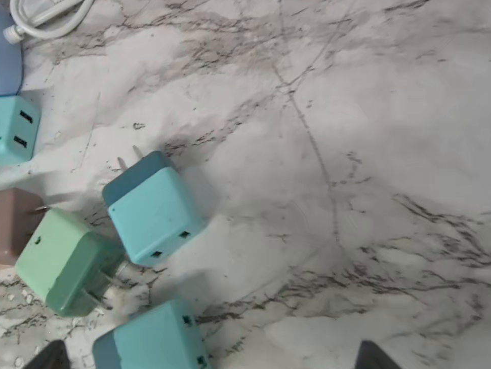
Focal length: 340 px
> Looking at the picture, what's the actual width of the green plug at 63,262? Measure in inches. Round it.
About 2 in, judging by the image.
